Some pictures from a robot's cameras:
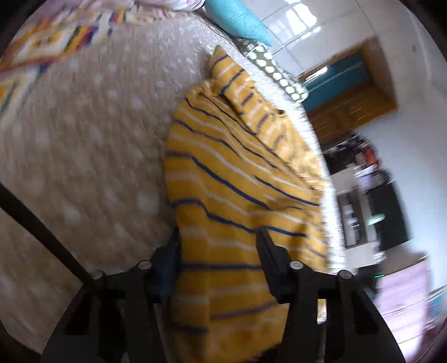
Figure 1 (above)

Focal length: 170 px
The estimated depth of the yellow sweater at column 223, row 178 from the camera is 6.6 inches.
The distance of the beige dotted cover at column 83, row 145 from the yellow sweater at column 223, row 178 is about 5.1 inches.
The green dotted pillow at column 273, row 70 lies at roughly 24.1 inches from the camera.
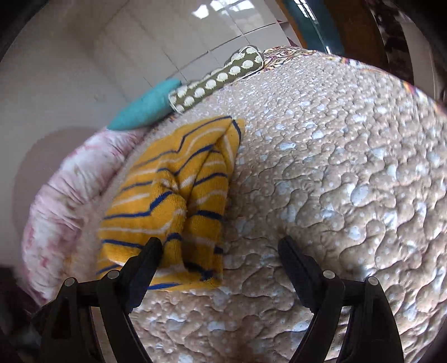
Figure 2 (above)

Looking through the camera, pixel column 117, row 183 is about 20.7 inches away.
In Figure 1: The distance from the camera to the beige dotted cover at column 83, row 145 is 3.6 inches.
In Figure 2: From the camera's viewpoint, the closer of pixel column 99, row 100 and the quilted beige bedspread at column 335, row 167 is the quilted beige bedspread at column 335, row 167.
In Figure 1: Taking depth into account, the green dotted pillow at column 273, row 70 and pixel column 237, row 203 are 28.9 inches apart.
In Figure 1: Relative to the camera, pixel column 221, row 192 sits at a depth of 6.2 inches.
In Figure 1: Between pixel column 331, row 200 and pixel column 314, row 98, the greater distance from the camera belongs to pixel column 314, row 98.
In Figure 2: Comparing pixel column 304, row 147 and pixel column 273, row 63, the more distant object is pixel column 273, row 63.
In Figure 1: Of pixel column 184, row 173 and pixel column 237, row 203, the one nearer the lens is pixel column 184, row 173.
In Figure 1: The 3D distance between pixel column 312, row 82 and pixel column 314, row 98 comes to 14.8 inches.
